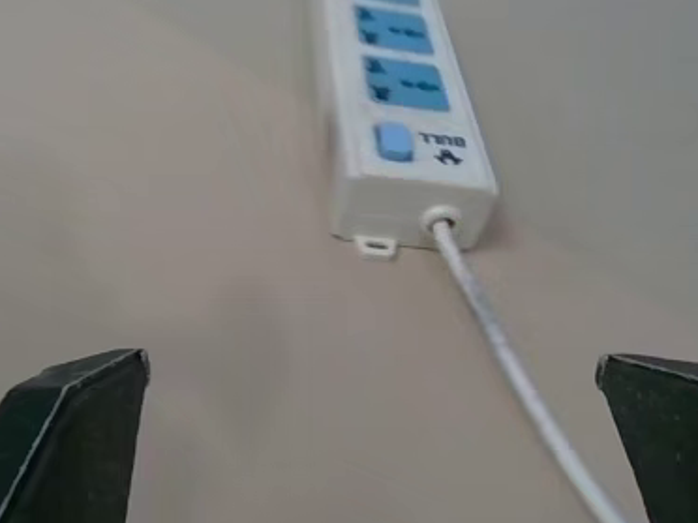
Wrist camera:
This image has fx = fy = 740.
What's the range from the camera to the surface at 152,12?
Approximately 14.1 in.
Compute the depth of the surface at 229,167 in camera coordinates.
Approximately 11.6 in.
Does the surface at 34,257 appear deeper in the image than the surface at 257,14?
No.
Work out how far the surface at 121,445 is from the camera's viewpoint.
Approximately 3.5 in.
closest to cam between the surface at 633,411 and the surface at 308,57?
The surface at 633,411.
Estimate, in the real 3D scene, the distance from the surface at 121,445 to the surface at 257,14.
Approximately 12.9 in.
